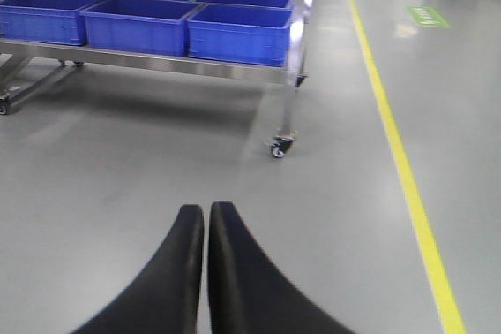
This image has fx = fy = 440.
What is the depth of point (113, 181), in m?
1.698
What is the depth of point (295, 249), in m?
1.388
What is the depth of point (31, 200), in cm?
159.8
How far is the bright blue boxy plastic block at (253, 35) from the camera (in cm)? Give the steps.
Real size ≈ 40.0 cm
Edge pixels: (190, 31), (288, 38)
Size in the image = sqrt((288 - 190)^2 + (38 - 31)^2) = 98 px
Depth = focal length * real size / size in the image = 440 * 40.0 / 98 = 179.6 cm
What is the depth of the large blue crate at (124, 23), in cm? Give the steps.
Real size ≈ 43.1 cm
Edge pixels: (86, 20), (187, 29)
Size in the image = sqrt((187 - 86)^2 + (29 - 20)^2) = 101 px
Depth = focal length * real size / size in the image = 440 * 43.1 / 101 = 187.8 cm
